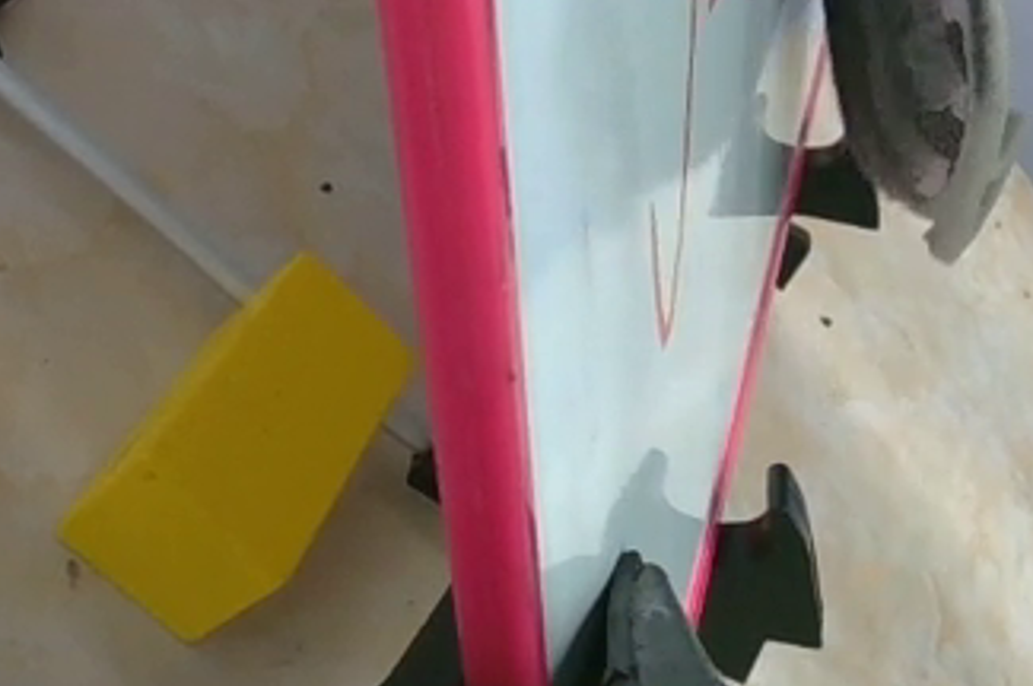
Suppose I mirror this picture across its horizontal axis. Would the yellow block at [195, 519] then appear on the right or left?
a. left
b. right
a. left
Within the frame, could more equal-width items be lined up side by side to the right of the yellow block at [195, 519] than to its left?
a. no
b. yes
b. yes
